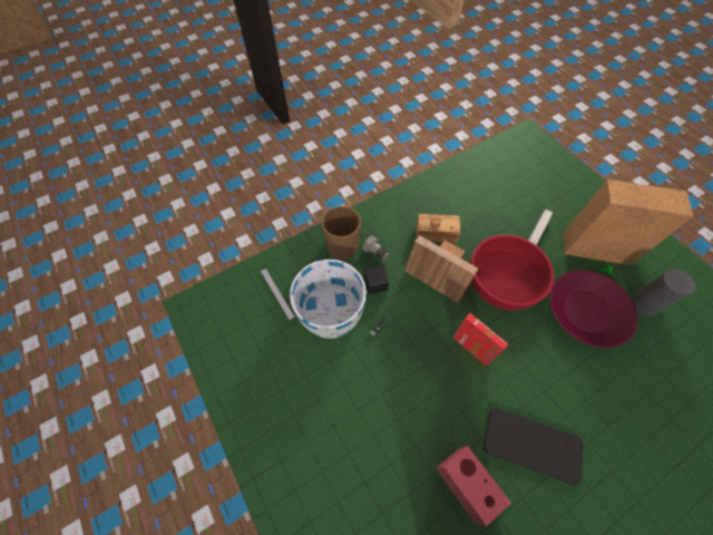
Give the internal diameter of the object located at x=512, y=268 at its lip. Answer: 13 cm
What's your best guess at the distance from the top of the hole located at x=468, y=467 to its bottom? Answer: 2 cm
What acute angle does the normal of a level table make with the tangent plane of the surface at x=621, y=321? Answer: 59°
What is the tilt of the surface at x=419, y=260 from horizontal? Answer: 76°
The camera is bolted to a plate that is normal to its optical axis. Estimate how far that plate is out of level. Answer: 29°
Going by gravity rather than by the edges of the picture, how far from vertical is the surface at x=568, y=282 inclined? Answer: 58°
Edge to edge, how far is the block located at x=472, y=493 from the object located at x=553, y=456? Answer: 3 cm
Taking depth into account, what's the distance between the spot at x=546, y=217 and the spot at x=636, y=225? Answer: 15 cm
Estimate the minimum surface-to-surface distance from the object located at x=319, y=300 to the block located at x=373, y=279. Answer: 2 cm
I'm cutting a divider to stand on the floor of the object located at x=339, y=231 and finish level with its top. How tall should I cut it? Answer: 8 cm
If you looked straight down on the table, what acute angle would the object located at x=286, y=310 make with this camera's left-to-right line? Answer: 58°
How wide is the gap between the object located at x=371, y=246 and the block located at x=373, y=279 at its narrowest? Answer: 2 cm
